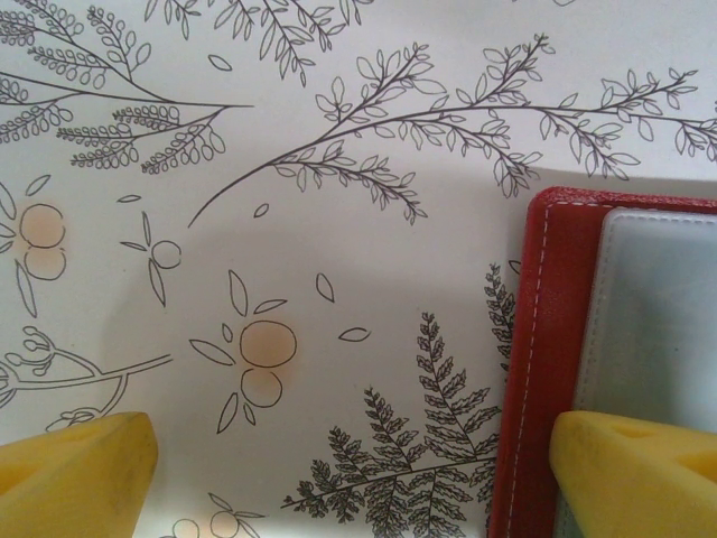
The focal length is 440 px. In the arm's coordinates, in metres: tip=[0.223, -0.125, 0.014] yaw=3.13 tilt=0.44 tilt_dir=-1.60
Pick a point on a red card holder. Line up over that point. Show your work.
Red card holder: at (564, 226)
Going straight down, the gripper lands at: (370, 422)
Offset right in the image ≈ 0.040 m
Offset up in the image ≈ 0.042 m
Image right, in the arm's axes = (cos(yaw), sin(yaw)) = (cos(3.13), sin(3.13)) = (-1.000, 0.012)
Image up, in the arm's axes = (-sin(yaw), cos(yaw)) = (-0.012, -1.000)
Move = offset right · image right + offset up · image up = 0.040 · (-1.000, 0.012) + 0.042 · (-0.012, -1.000) = (-0.041, -0.042) m
New position = tip + move = (0.223, -0.125) + (-0.041, -0.042) = (0.182, -0.167) m
Length of the move = √((-0.041)² + (-0.042)²) = 0.059 m
Lined up before the move (within 0.02 m)? 0.059 ≥ 0.02, so no
